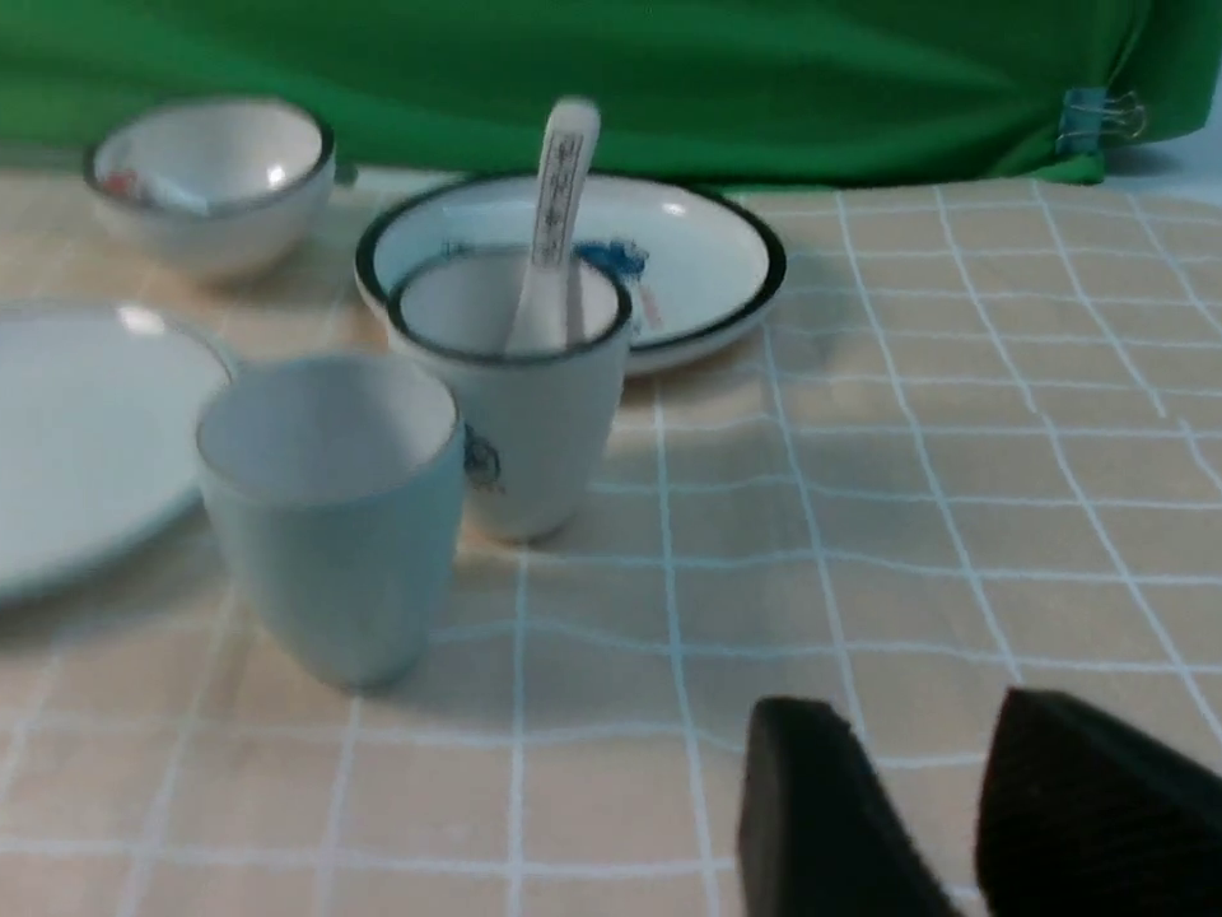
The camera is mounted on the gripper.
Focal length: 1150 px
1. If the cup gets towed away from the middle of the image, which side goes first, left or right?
Left.
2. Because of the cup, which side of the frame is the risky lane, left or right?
Left.
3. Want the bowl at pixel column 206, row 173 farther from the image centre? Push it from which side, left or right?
Right.
